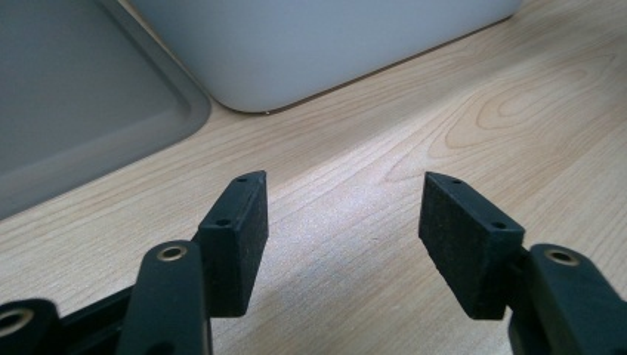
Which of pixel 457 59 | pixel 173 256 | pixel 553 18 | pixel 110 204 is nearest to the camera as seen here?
pixel 173 256

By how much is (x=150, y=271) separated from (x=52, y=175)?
0.385ft

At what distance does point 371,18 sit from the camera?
0.574 ft

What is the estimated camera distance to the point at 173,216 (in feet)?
0.437

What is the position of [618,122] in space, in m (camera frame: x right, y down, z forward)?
(0.193, -0.035, 0.200)

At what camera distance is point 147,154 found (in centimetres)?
15.3

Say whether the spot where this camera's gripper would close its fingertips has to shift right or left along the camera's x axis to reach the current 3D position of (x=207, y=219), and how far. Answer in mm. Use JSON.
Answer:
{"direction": "left", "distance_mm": 34}

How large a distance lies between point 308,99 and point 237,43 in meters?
0.058

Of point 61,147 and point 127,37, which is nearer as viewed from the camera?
point 61,147

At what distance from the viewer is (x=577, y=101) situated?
0.692ft

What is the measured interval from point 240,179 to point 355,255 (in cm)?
6.0

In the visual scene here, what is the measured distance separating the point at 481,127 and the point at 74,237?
208mm

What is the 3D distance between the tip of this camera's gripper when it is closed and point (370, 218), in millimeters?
33

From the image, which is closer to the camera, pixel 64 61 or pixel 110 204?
pixel 110 204

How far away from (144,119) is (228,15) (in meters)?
0.073

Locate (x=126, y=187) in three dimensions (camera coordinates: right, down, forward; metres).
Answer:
(-0.082, 0.004, 0.141)

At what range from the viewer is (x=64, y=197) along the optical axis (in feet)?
0.442

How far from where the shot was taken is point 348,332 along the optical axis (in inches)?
4.32

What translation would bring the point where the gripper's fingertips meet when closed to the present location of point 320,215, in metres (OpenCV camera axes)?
(-0.007, 0.010, 0.027)

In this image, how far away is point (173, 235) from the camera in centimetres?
12.8

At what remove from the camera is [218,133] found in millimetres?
166

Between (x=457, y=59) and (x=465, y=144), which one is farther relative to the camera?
(x=457, y=59)

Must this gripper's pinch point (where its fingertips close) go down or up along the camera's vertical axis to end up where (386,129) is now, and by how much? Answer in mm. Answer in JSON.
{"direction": "up", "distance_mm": 33}

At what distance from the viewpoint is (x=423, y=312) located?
116mm

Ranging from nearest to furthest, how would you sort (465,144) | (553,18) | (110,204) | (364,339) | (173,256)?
(173,256) < (364,339) < (110,204) < (465,144) < (553,18)

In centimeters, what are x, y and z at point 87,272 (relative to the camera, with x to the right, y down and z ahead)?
(-8.2, 3.5, 11.6)

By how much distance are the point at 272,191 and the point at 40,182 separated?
101mm
